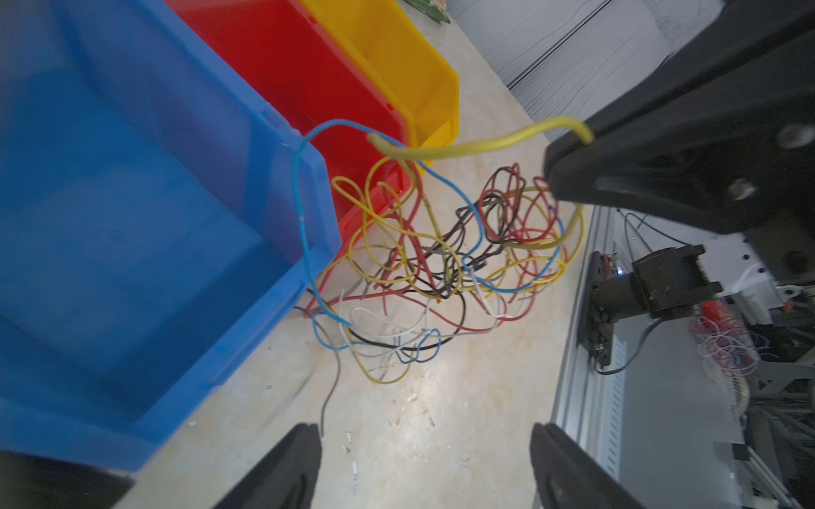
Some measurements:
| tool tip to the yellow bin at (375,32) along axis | 0.321 metres |
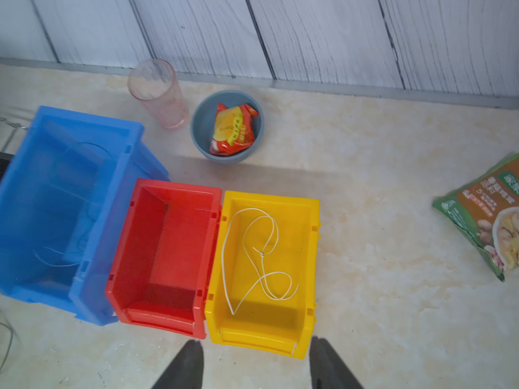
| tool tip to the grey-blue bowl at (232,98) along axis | 0.356 metres |
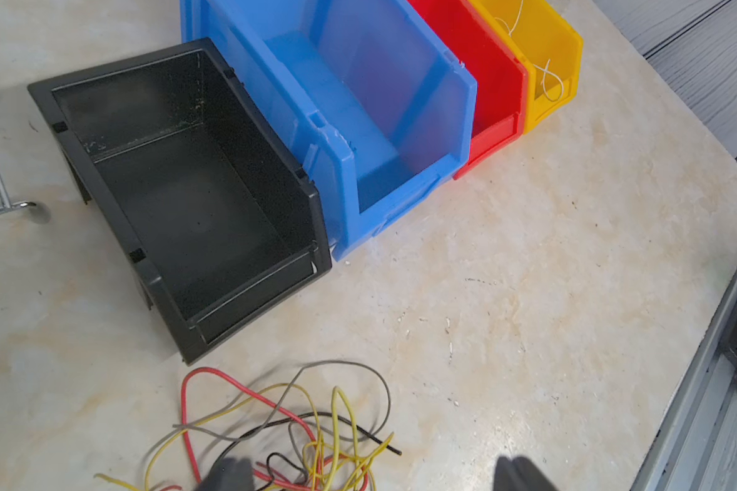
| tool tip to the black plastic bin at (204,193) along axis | 0.247 metres |
